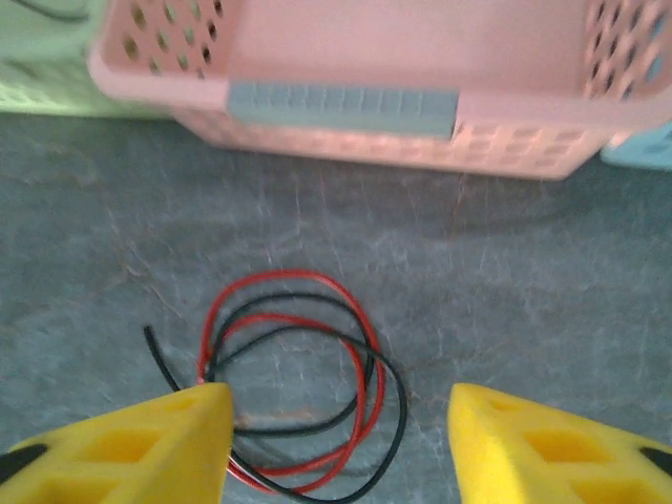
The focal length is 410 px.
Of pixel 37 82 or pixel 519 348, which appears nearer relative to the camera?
pixel 519 348

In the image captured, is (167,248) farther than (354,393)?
Yes

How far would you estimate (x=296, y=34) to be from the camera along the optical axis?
23.7 cm

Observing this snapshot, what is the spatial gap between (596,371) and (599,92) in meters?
0.12

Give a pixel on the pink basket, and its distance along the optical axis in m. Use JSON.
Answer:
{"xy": [347, 105], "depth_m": 0.134}

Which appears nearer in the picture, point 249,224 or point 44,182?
point 249,224

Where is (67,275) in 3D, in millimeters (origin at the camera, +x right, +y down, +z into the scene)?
(-163, 16, 243)

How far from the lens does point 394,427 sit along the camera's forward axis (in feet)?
0.64

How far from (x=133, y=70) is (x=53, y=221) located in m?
0.13

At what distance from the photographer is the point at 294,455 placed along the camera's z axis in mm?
201

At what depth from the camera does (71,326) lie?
0.777ft

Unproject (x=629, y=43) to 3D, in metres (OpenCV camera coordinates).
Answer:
(0.106, -0.075, 0.149)

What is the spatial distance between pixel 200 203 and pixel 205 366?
0.09 meters

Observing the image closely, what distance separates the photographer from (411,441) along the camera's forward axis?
0.19m

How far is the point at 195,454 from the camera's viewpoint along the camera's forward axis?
0.234 feet

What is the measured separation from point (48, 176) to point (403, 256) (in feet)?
0.75

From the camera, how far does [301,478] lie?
198mm

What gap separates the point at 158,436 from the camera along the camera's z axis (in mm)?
68
